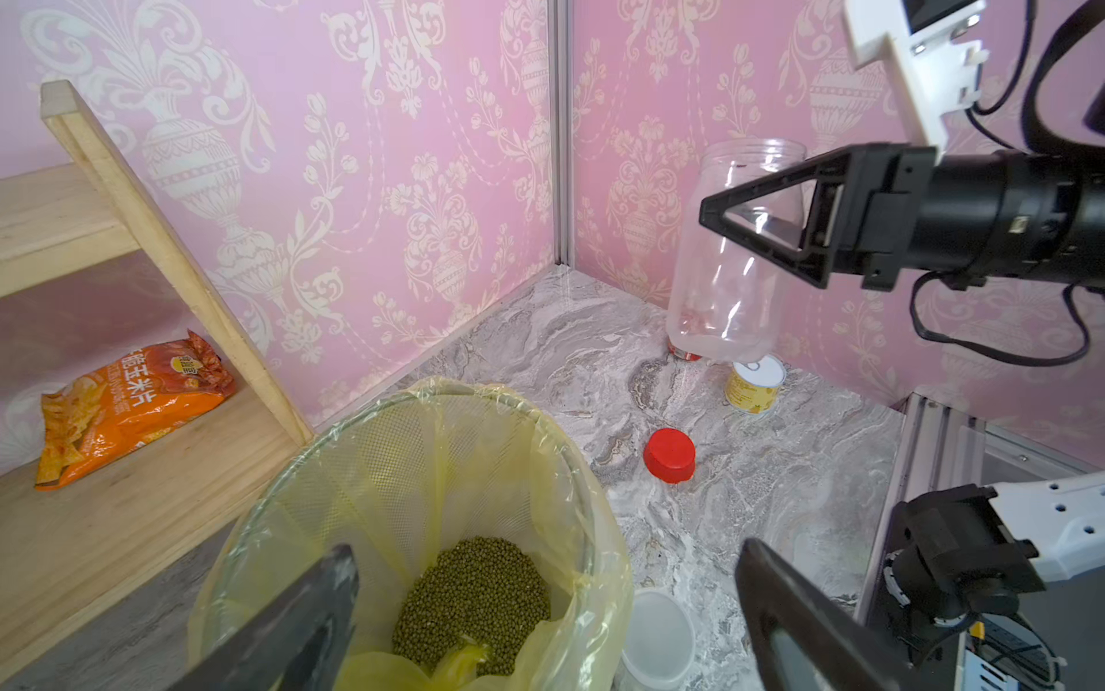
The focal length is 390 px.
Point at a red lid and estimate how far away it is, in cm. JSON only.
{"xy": [669, 450], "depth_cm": 55.2}
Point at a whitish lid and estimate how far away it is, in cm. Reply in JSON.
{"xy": [761, 375], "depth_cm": 59.8}
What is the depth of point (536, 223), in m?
0.900
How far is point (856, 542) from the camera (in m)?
0.479
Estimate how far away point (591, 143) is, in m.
0.809
